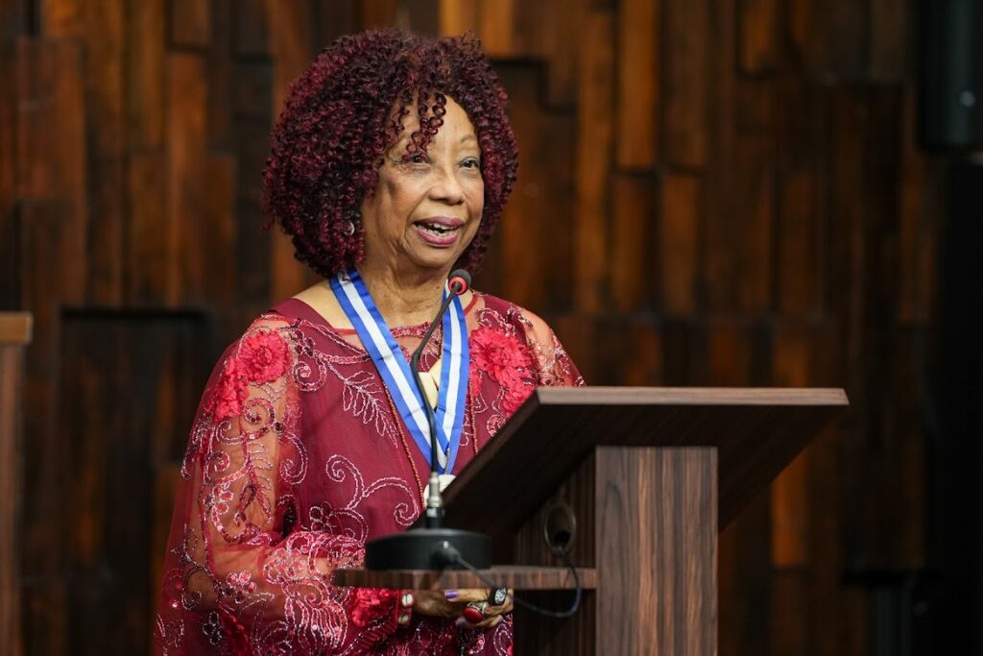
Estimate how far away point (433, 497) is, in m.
4.074
